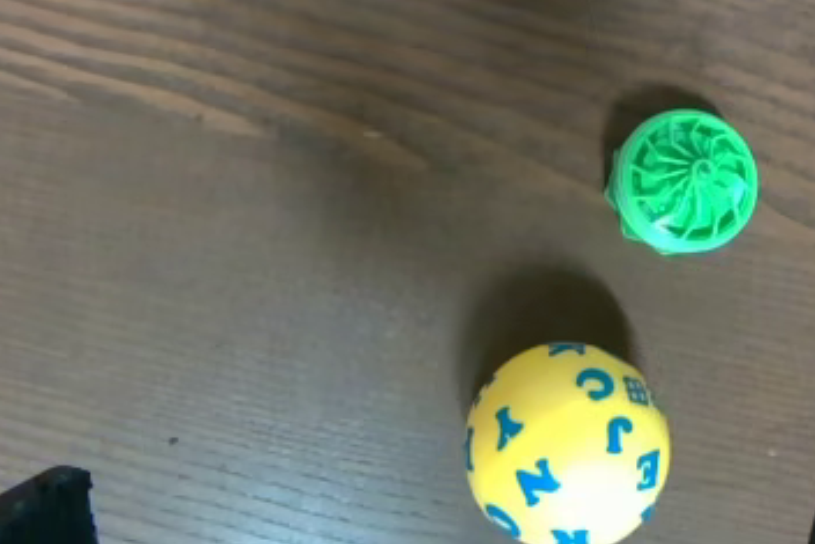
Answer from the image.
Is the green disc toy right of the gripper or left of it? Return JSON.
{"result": "right"}

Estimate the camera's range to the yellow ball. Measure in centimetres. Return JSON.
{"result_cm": 21.9}

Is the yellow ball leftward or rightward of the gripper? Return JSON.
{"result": "right"}

